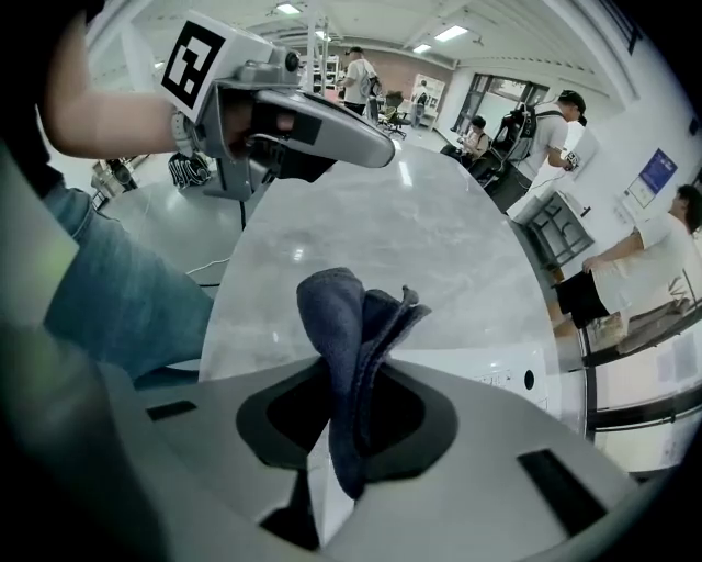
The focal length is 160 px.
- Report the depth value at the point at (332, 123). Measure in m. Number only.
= 0.093
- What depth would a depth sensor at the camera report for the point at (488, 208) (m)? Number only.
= 0.412
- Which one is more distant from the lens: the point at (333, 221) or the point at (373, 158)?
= point at (333, 221)
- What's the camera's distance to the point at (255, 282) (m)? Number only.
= 0.228
